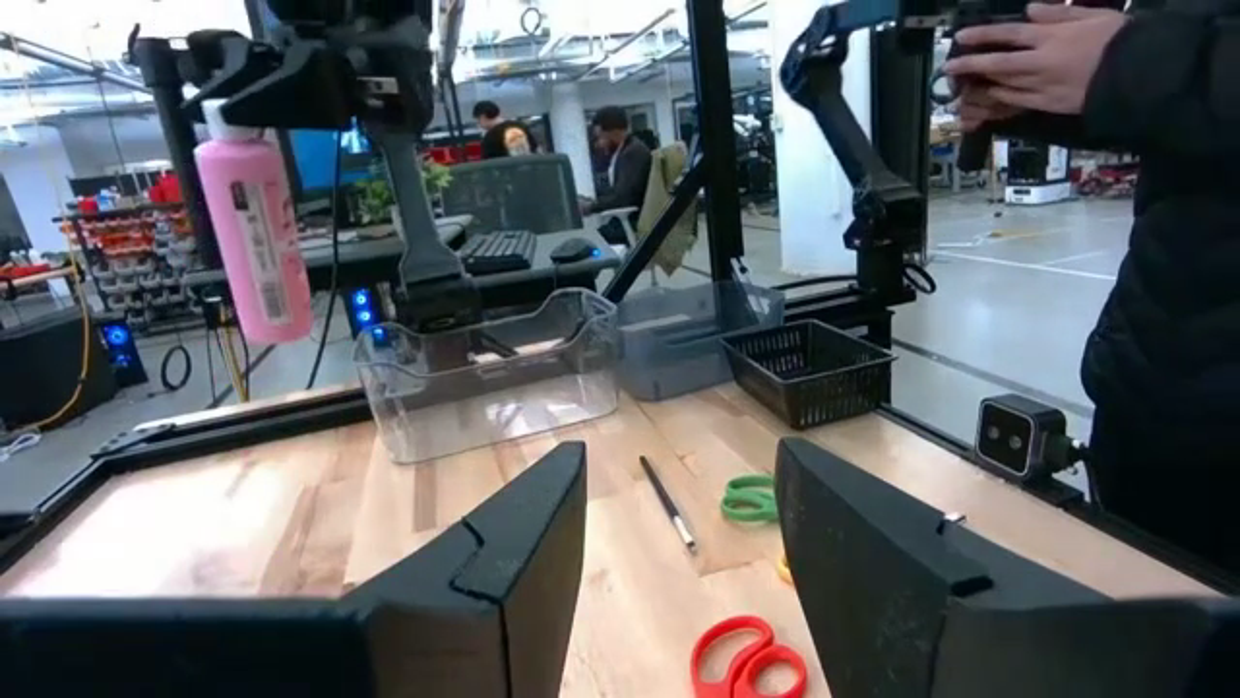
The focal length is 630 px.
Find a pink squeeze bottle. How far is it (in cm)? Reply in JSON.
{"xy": [243, 175], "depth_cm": 39.5}
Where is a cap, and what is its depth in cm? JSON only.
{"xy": [221, 128], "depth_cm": 39.4}
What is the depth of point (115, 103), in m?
3.742
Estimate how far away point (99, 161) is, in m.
3.821
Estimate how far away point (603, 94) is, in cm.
405.8
